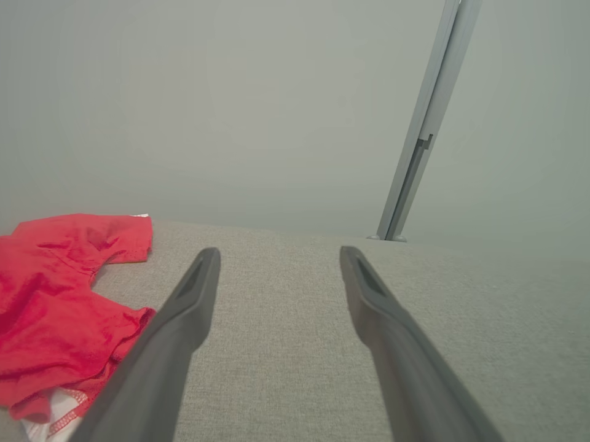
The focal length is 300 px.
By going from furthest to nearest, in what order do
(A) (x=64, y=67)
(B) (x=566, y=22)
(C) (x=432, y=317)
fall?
(B) (x=566, y=22) → (A) (x=64, y=67) → (C) (x=432, y=317)

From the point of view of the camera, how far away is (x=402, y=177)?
723 millimetres

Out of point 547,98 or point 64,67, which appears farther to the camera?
point 547,98

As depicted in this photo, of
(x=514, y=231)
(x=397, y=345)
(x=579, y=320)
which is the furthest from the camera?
(x=514, y=231)

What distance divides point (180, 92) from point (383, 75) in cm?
40.4

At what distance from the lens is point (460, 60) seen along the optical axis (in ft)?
2.064

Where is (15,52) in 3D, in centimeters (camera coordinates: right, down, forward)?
(-50.7, -30.8, 52.0)

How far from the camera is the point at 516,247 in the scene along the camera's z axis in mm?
832

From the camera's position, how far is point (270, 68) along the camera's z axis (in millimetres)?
590

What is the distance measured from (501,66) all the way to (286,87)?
1.486ft

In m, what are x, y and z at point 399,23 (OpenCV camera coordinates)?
(0.197, -0.375, 0.583)

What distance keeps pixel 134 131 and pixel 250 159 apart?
0.791 feet

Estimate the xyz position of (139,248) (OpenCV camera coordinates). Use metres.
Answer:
(-0.174, 0.031, 0.330)

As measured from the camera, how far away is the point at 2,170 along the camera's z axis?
1.991 feet

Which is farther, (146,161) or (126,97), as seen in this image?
(146,161)

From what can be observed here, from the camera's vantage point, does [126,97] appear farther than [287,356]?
Yes

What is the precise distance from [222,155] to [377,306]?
2.037 feet

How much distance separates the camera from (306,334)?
0.255 m

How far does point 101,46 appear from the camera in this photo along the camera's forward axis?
21.13 inches

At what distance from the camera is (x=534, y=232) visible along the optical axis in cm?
81.7

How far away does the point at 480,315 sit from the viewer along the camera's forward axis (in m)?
0.313

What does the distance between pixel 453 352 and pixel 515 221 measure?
2.332 feet

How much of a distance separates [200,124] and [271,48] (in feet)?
0.653
